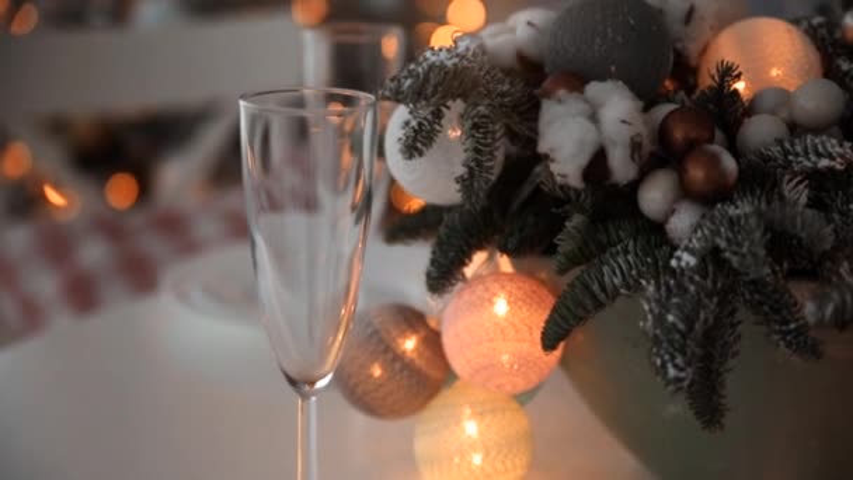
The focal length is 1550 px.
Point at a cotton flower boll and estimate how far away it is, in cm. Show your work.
Pixel: (620, 128)
Endpoints: (608, 82), (633, 178)
Size in the image = sqrt((633 - 608)**2 + (178 - 82)**2) = 99 px
Real size ~ 4.7 cm
Distance from the camera = focal length * real size / size in the image = 1550 * 4.7 / 99 = 73.6 cm
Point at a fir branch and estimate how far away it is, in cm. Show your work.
Pixel: (713, 361)
Endpoints: (703, 427), (721, 295)
Size in the image = sqrt((721 - 703)**2 + (427 - 295)**2) = 133 px
Real size ~ 6.0 cm
Distance from the camera = focal length * real size / size in the image = 1550 * 6.0 / 133 = 69.9 cm
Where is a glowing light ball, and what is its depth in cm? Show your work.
Pixel: (500, 333)
Endpoints: (493, 274), (507, 393)
Size in the image = sqrt((507 - 493)**2 + (393 - 274)**2) = 120 px
Real size ~ 6.5 cm
Distance from the camera = focal length * real size / size in the image = 1550 * 6.5 / 120 = 84.0 cm
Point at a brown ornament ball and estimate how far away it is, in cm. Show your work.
Pixel: (392, 362)
Endpoints: (375, 416), (408, 308)
Size in the image = sqrt((408 - 375)**2 + (416 - 308)**2) = 113 px
Real size ~ 6.5 cm
Distance from the camera = focal length * real size / size in the image = 1550 * 6.5 / 113 = 89.2 cm
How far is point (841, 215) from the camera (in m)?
0.729
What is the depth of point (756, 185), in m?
0.734
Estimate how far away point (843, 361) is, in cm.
74.1
